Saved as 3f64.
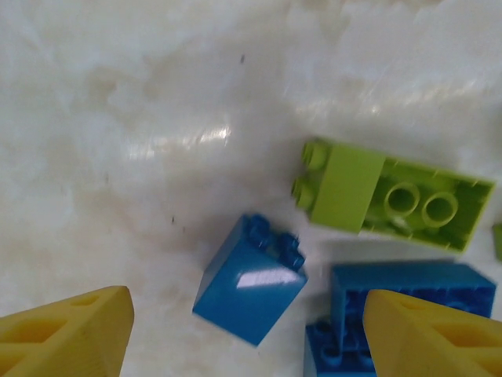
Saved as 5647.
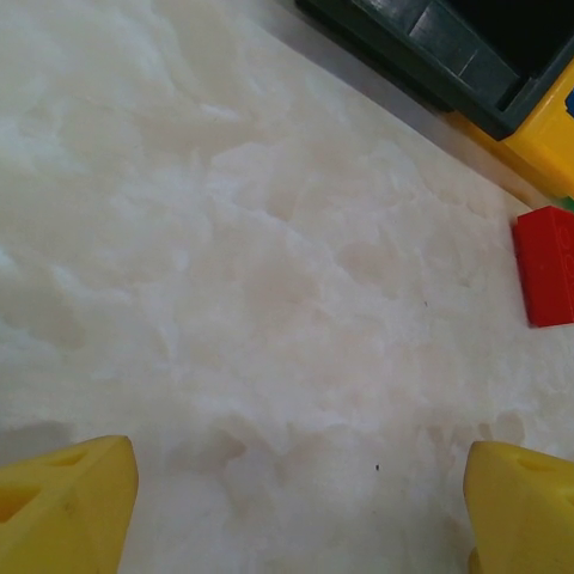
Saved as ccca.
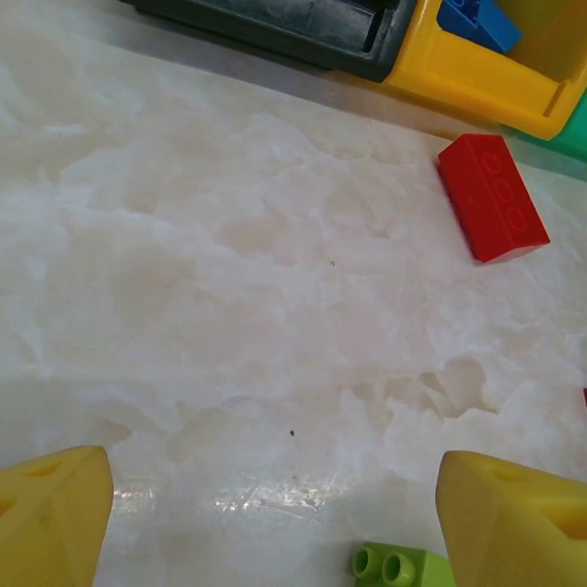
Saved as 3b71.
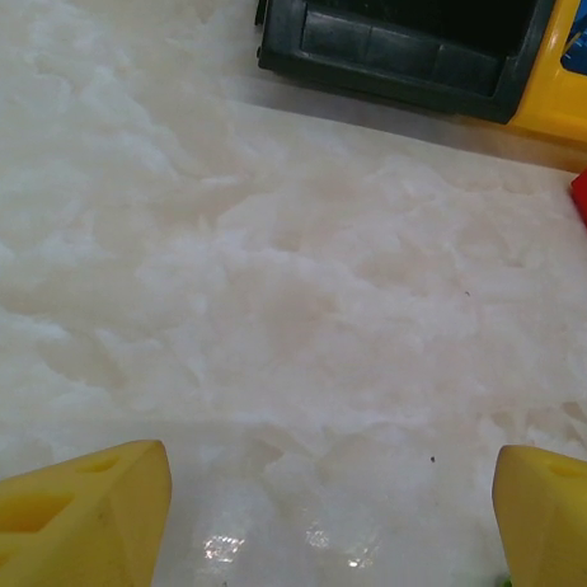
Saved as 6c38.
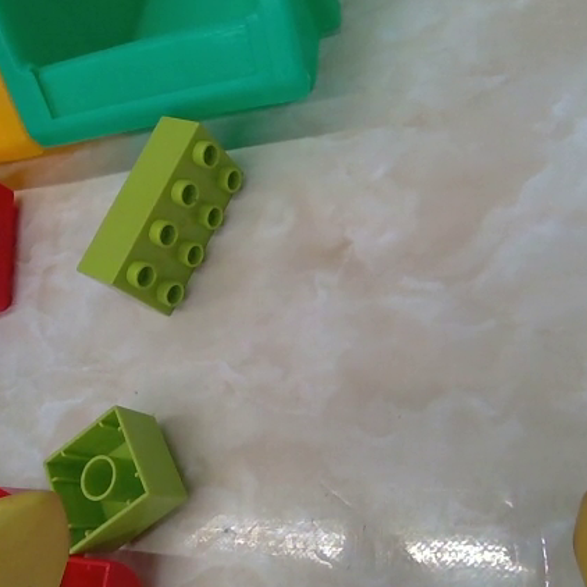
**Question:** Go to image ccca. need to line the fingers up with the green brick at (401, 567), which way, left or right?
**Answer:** Right

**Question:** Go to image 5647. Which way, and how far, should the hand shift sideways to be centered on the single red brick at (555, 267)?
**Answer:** Right 13.5 cm

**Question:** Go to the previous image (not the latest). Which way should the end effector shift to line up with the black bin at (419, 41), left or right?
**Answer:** Right

